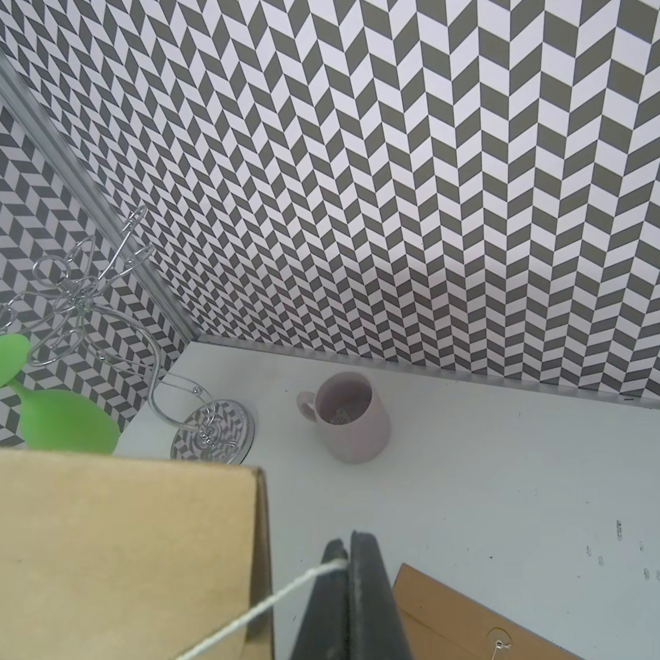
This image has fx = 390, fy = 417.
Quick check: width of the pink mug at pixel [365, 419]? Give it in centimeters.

9.2 centimeters

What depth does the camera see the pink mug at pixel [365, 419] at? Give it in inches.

20.9 inches

